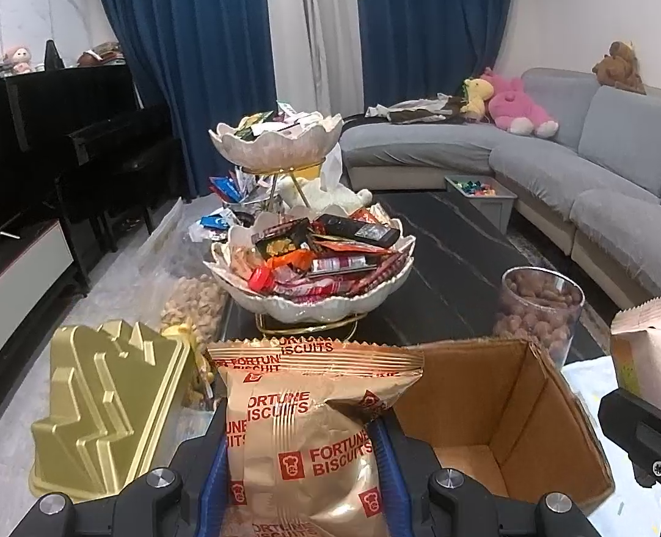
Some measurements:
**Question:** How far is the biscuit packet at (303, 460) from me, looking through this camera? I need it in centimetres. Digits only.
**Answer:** 8.0

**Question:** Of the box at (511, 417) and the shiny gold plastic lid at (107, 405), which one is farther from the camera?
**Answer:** box

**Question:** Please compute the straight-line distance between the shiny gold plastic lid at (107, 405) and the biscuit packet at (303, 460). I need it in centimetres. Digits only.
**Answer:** 24.0

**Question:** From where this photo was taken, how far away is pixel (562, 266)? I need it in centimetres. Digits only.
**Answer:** 132.0

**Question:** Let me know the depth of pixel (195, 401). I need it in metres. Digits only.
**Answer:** 0.357

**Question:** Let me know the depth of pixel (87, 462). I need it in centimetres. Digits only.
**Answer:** 20.4

